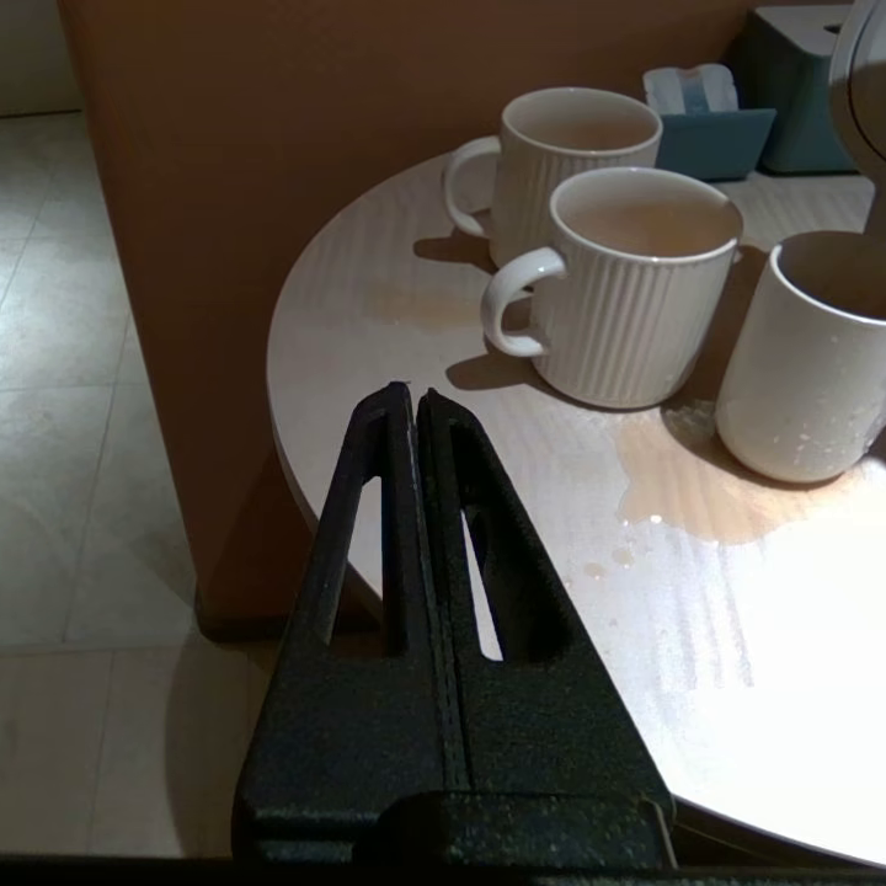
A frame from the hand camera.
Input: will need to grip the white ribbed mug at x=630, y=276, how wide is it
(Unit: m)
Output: I'd estimate 0.089 m.
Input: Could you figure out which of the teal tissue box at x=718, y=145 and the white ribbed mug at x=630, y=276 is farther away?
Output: The teal tissue box is further.
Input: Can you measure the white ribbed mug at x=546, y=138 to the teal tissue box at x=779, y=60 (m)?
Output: About 0.228 m apart.
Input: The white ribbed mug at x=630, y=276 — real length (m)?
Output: 0.131 m end to end.
